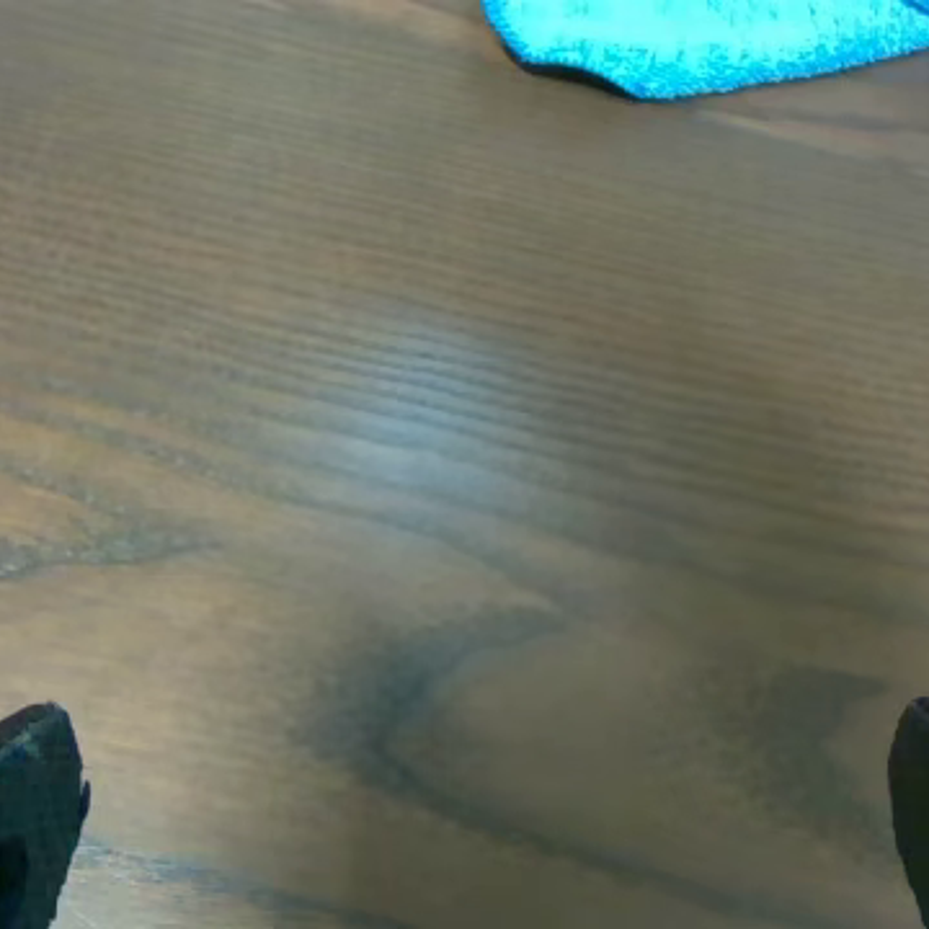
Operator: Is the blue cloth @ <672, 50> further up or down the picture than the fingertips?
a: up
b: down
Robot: a
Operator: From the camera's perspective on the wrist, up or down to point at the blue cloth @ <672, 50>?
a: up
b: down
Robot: a
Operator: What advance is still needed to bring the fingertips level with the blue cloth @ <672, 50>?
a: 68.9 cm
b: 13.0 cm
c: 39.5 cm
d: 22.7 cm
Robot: d
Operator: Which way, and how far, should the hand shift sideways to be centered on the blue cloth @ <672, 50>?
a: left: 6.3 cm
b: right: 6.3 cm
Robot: b
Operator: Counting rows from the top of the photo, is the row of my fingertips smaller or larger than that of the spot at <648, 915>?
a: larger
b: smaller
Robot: b
